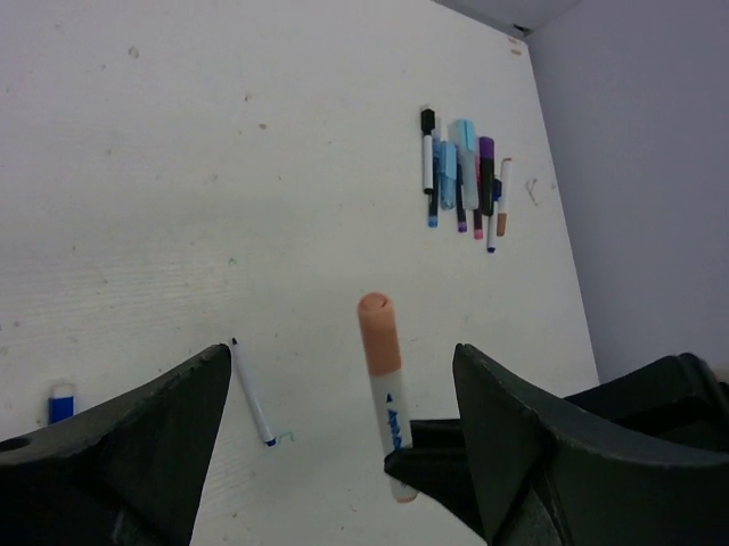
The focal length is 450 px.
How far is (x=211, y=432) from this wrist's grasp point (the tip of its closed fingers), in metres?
0.048

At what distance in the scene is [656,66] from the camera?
65.7 cm

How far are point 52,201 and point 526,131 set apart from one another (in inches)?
24.86

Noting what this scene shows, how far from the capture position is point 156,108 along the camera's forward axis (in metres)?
0.329

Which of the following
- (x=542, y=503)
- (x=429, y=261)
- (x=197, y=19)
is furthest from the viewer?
(x=429, y=261)

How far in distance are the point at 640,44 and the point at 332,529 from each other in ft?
2.558

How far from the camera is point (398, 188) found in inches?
18.96

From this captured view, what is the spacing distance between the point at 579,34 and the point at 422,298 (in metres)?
0.578

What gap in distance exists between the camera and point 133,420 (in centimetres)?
8.5

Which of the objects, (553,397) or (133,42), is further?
(133,42)

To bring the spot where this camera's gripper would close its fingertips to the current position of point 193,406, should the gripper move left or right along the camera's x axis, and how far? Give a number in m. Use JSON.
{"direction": "left", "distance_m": 0.038}

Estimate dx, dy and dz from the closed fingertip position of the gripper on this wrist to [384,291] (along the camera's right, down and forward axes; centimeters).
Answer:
(2.1, -0.9, 29.8)

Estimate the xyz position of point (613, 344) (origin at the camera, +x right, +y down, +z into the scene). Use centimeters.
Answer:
(40.6, 11.4, 74.1)

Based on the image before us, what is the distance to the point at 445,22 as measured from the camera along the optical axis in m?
0.592

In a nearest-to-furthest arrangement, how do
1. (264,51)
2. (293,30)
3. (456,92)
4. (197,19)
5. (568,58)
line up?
1. (197,19)
2. (264,51)
3. (293,30)
4. (456,92)
5. (568,58)

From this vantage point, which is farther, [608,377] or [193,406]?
[608,377]

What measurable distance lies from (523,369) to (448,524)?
222mm

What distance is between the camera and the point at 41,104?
0.927 feet

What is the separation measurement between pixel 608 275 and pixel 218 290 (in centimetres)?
65.0

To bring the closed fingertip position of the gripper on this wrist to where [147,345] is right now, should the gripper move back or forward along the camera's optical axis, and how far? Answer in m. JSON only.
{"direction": "forward", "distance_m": 0.152}

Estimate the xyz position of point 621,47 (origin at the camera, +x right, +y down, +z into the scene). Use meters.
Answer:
(0.392, -0.360, 0.689)

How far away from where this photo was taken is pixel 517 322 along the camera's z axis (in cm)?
58.9

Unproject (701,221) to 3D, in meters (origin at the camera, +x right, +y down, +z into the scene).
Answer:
(0.476, -0.080, 0.634)

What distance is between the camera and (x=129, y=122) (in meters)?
0.315

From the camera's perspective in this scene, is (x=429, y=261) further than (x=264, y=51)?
Yes

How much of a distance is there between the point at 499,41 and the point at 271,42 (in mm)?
426

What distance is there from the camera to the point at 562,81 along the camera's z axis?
0.761m
